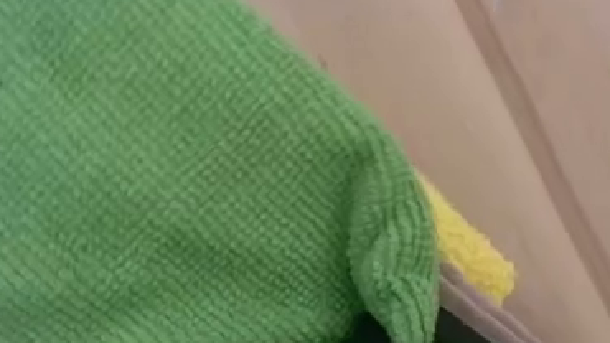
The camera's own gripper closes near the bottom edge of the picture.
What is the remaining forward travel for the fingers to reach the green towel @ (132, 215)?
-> 1.2cm
